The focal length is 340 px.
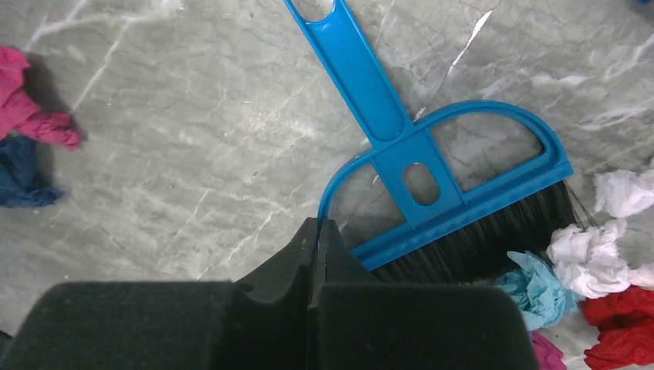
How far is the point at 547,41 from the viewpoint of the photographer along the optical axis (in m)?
0.122

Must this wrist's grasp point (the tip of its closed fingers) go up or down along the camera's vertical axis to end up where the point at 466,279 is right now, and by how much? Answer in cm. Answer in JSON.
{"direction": "down", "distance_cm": 2.6}

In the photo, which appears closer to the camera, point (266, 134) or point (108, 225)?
point (266, 134)

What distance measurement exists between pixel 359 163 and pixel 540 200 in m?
0.077

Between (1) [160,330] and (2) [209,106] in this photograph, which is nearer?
(1) [160,330]

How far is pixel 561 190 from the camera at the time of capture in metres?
0.136

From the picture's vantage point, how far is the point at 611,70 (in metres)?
0.122

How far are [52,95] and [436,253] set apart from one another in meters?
0.197

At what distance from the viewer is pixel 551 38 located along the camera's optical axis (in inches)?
4.78

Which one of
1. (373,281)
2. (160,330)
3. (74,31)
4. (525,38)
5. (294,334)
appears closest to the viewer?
(160,330)

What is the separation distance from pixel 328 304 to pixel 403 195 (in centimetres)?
11.8

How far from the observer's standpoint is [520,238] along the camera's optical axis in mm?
145

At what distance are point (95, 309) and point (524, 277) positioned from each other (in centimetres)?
15.0

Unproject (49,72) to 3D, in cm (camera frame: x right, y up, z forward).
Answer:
(-13.3, 5.2, 15.5)

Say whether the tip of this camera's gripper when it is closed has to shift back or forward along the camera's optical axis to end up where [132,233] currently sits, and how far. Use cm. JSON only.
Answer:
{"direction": "forward", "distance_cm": 3.4}

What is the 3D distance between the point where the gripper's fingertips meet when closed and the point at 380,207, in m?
0.030

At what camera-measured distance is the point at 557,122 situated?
5.19 inches

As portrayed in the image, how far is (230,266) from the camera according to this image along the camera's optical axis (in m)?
0.182

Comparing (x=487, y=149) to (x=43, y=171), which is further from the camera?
(x=43, y=171)

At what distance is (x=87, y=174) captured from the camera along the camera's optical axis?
0.569 ft

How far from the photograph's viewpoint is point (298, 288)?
0.252 feet

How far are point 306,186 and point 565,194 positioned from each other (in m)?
0.111

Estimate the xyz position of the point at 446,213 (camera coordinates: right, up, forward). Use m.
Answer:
(0.049, -0.013, 0.145)

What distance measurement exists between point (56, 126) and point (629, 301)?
10.41 inches

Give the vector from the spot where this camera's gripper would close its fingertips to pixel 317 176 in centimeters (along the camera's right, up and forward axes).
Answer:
(-0.1, 2.2, 0.6)

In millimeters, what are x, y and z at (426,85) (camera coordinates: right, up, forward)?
(37, 39, 134)

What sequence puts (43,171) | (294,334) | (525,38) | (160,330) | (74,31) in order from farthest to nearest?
(43,171)
(74,31)
(525,38)
(294,334)
(160,330)
